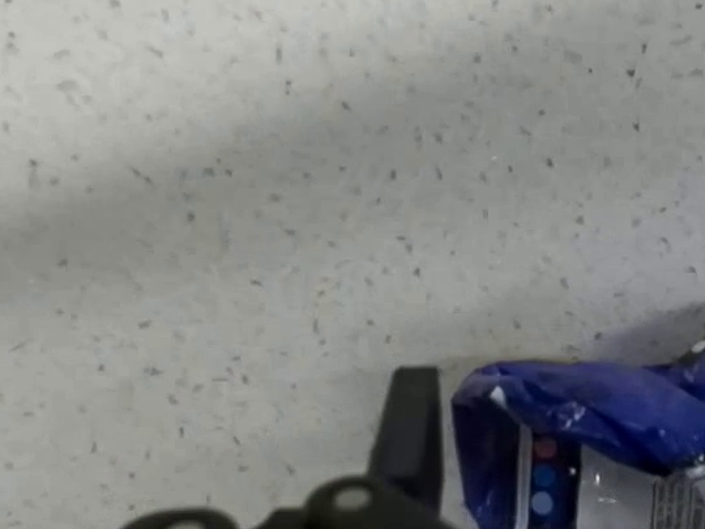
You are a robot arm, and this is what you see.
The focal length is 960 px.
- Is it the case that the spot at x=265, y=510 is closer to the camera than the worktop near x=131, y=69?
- no
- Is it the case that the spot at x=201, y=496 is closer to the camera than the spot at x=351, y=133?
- no
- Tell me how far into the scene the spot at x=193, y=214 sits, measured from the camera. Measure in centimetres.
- 23.5 centimetres
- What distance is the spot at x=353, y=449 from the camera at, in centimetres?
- 25.6 centimetres
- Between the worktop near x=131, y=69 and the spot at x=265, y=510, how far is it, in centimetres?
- 12.0 centimetres
